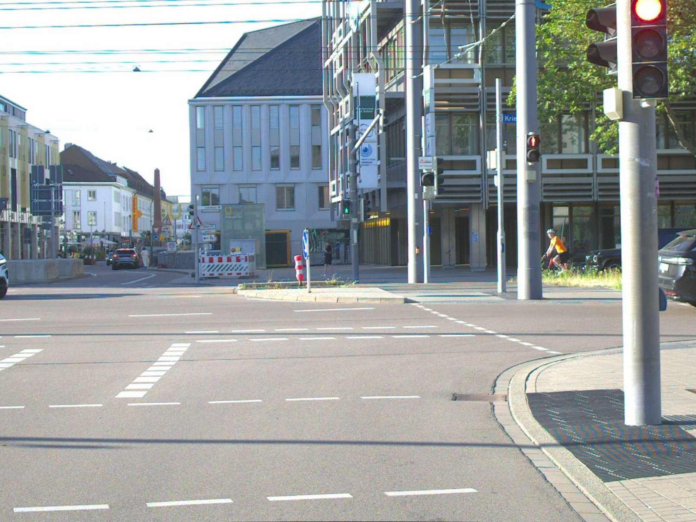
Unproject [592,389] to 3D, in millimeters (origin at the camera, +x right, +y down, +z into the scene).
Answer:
(2323, 1210, 14186)

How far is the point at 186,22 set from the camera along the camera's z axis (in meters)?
37.0

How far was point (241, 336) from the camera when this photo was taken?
2132 cm

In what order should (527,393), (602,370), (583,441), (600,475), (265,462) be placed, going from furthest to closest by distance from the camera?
(602,370)
(527,393)
(583,441)
(265,462)
(600,475)

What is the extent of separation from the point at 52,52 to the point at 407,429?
23759 millimetres

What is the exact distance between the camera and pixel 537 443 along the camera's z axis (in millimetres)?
10971

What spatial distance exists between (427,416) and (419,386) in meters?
2.28

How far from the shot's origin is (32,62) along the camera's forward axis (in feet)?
120

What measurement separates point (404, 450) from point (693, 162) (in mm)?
59638

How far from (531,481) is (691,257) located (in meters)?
17.0

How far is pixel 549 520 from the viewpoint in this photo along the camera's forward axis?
26.0 feet

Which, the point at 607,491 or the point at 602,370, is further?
the point at 602,370

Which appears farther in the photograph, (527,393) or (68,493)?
(527,393)

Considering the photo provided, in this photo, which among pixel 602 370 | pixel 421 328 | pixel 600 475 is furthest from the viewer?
pixel 421 328

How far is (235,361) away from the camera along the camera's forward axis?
17.7 metres

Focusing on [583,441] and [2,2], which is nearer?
[583,441]

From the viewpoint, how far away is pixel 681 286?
1003 inches

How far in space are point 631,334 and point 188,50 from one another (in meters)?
15.7

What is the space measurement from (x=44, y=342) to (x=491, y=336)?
20.5 feet

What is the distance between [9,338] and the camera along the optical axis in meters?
21.5

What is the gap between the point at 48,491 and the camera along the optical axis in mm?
8783

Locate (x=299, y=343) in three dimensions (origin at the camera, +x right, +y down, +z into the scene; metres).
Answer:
(-0.66, 1.11, 20.22)

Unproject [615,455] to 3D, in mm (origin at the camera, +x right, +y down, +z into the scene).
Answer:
(1810, 1304, 10094)
